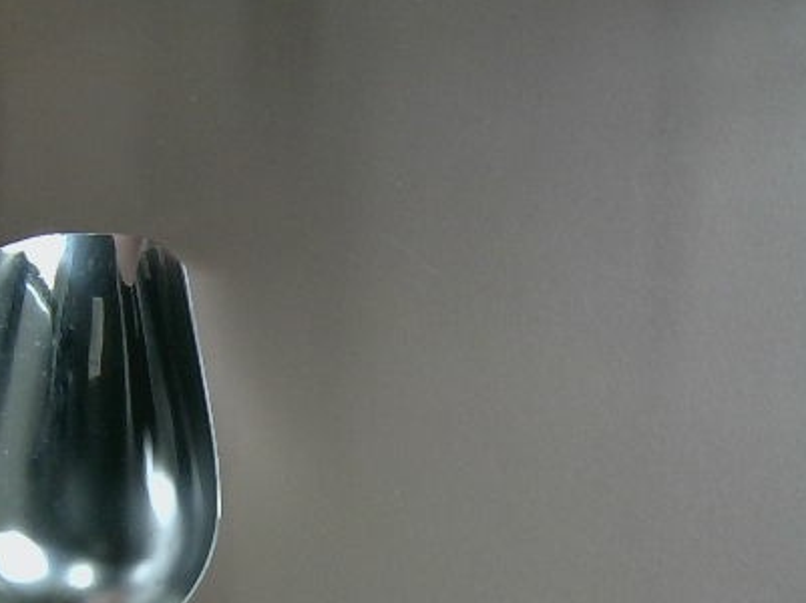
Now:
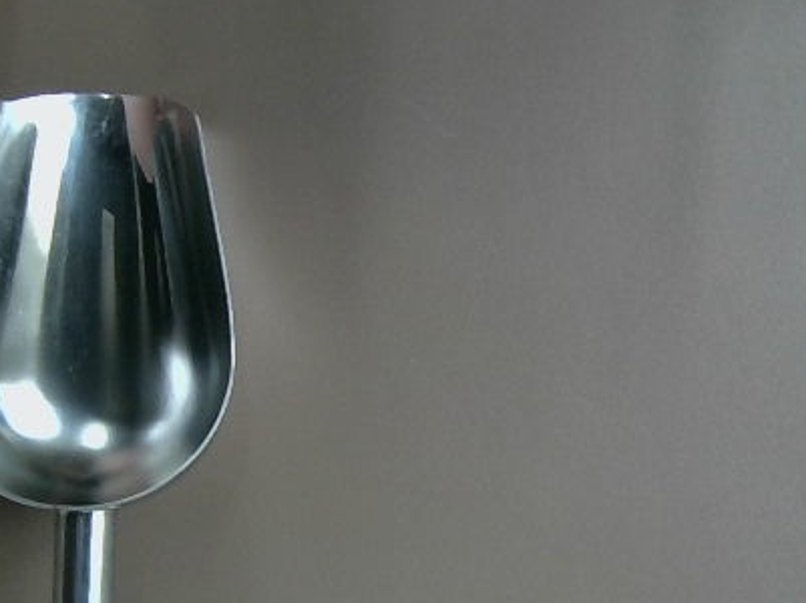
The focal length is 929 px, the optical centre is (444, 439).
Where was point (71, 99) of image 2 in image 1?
[57, 240]
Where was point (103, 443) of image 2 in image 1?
[89, 582]
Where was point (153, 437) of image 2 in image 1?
[140, 577]
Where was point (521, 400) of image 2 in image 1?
[503, 529]
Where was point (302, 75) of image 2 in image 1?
[288, 213]
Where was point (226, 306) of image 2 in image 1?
[211, 445]
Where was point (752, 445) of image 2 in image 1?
[730, 571]
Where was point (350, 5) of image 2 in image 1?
[336, 144]
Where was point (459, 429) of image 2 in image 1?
[442, 557]
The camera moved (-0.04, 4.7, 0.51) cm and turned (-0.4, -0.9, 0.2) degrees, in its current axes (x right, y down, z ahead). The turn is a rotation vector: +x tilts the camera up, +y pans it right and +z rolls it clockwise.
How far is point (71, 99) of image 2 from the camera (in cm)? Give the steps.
In image 1: (57, 240)
Lens distortion: small
Without the rotation = (57, 240) rotated by (0.4, 0.9, -0.2) degrees = (73, 236)
Shift in y = 236 - 99 = 137 px
Pixels from centre = 236 - 439 = -203 px
Depth = (focal length * move down - pixels from centre * move ahead) / shift = (929 * 4.7 - (-203) * 0.51) / 137 = (4366.3 - (-103.53)) / 137 = 4469.83 / 137 = 32.6 cm
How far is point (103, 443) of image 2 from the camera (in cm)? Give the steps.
In image 1: (89, 582)
Lens distortion: small
Without the rotation = (89, 582) rotated by (0.4, 0.9, -0.2) degrees = (106, 576)
Shift in y = 576 - 443 = 133 px
Pixels from centre = 576 - 439 = 137 px
Depth = (focal length * move down - pixels from centre * move ahead) / shift = (929 * 4.7 - 137 * 0.51) / 133 = (4366.3 - 69.87) / 133 = 4296.43 / 133 = 32.3 cm
